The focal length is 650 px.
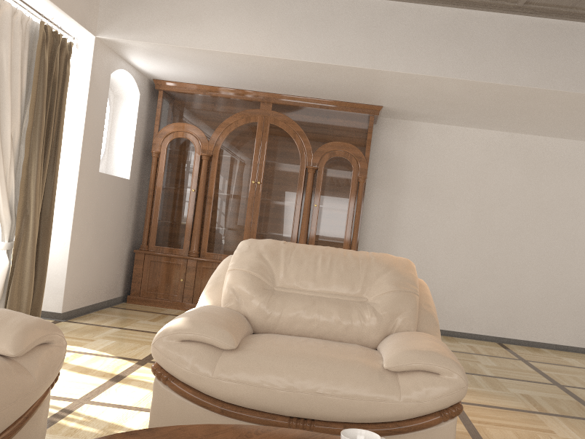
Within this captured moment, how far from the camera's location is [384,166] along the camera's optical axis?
7.09 metres

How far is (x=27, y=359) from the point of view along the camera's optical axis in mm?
2200

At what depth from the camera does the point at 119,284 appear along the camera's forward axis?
259 inches

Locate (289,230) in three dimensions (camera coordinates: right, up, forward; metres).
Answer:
(-0.03, -0.11, 6.59)

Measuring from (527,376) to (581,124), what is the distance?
2.52 meters

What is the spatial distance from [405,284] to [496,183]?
4.21 metres

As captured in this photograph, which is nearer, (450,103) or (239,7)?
(239,7)

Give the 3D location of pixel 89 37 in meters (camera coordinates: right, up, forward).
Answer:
(-1.62, 1.46, 5.31)

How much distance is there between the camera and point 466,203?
7.01 metres

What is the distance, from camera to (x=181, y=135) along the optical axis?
6.70 m

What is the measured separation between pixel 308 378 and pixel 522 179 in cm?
514

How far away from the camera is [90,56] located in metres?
5.31

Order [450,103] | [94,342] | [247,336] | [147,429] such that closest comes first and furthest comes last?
[147,429] < [247,336] < [94,342] < [450,103]

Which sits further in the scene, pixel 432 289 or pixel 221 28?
pixel 432 289

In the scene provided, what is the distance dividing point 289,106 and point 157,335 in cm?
433

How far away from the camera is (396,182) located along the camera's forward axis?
707 centimetres

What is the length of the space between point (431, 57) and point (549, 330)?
353cm

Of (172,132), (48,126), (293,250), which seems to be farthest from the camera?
(172,132)

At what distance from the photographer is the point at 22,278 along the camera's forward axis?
4717mm

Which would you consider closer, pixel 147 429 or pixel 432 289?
pixel 147 429

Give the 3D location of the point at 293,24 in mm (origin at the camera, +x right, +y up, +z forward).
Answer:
(11, 1552, 5183)

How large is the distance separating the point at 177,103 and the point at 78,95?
4.99ft

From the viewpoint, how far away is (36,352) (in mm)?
2245
